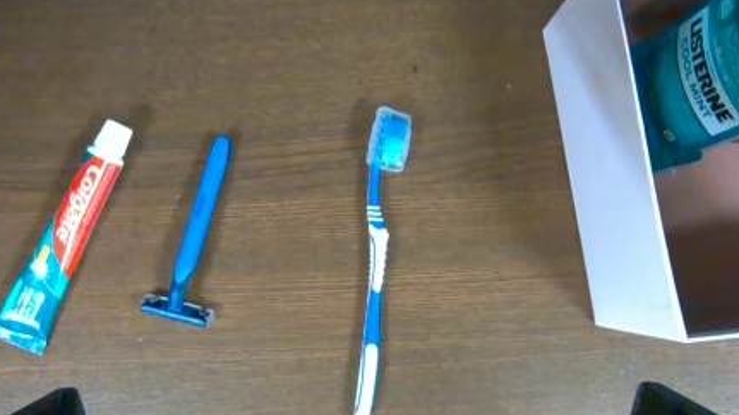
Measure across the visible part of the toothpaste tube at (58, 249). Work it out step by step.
Actual size ≈ 14.1 cm
Endpoints: (12, 343), (121, 125)
Apparent size = √((121 - 12)² + (343 - 125)²) = 244 px
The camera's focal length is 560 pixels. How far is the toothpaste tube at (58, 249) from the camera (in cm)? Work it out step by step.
Depth = focal length · actual size / apparent size = 560 · 14.1 / 244 = 32.4 cm
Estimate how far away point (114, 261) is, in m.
0.338
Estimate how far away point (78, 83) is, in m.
0.350
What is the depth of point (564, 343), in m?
0.335
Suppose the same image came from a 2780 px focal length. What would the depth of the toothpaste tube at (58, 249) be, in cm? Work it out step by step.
Depth = focal length · actual size / apparent size = 2780 · 14.1 / 244 = 160.6 cm
